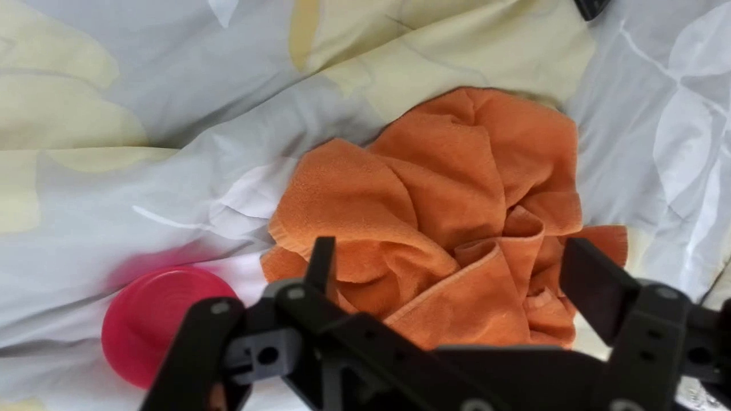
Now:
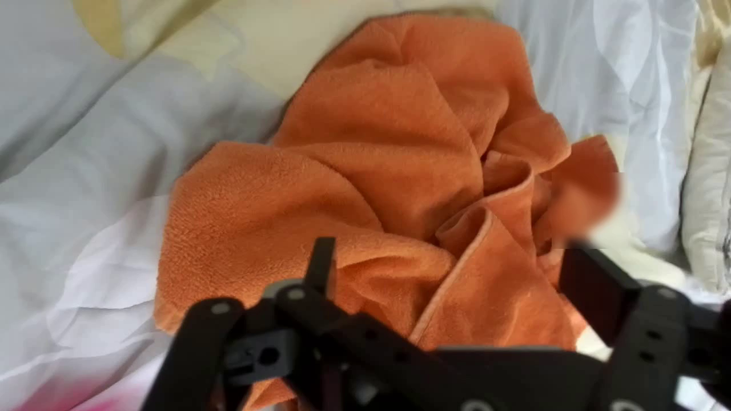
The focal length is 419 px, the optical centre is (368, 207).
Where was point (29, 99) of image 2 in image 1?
[247, 81]
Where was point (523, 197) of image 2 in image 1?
[531, 248]
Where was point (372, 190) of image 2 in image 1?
[420, 201]
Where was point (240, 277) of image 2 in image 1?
[323, 221]
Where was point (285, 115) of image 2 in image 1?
[382, 133]
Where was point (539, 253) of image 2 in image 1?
[529, 295]
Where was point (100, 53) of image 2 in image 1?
[291, 66]
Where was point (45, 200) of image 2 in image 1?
[237, 140]
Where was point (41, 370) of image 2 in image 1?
[197, 231]
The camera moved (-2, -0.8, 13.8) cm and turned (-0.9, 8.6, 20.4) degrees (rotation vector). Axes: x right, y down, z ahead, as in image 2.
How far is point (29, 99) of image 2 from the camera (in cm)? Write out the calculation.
Same point in image 1: (247, 81)
Lens distortion: small
Corrected for the turn = (247, 81) rotated by (0.9, -8.6, -20.4) degrees = (135, 131)
Parallax in x = 135 − 29 = 106 px
Pixels from centre = 135 − 368 = -233 px
Depth = (focal length × move right − pixels from centre × move ahead) ÷ parallax = (419 × (-2) − (-233) × 13.8) ÷ 106 = (-838 − (-3215.4)) ÷ 106 = 2377.4 ÷ 106 = 22.4 cm
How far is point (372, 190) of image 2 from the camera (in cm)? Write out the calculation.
Same point in image 1: (420, 201)
Lens distortion: small
Corrected for the turn = (420, 201) rotated by (0.9, -8.6, -20.4) degrees = (352, 188)
Parallax in x = 352 − 372 = -20 px
Pixels from centre = 352 − 368 = -16 px
Depth = (focal length × move right − pixels from centre × move ahead) ÷ parallax = (419 × (-2) − (-16) × 13.8) ÷ (-20) = (-838 − (-220.8)) ÷ (-20) = -617.2 ÷ (-20) = 30.9 cm
